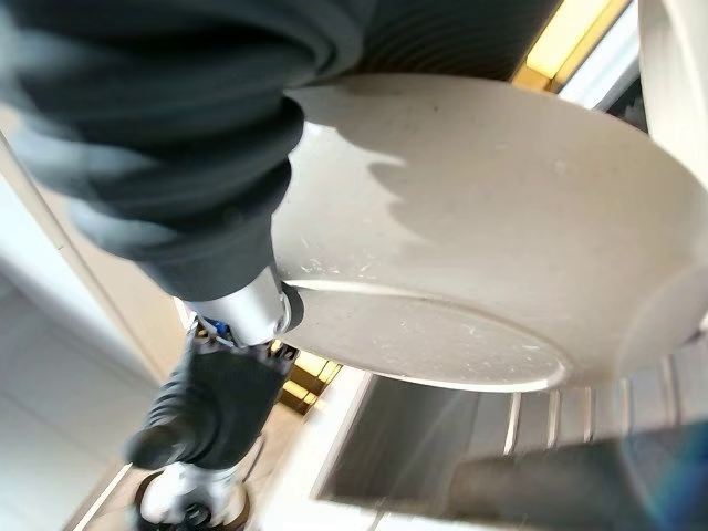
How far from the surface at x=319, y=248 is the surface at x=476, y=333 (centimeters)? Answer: 7.3cm
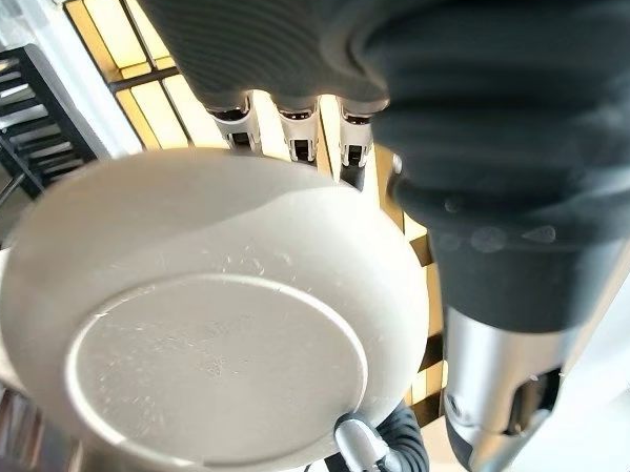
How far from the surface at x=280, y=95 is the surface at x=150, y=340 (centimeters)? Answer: 9.8cm
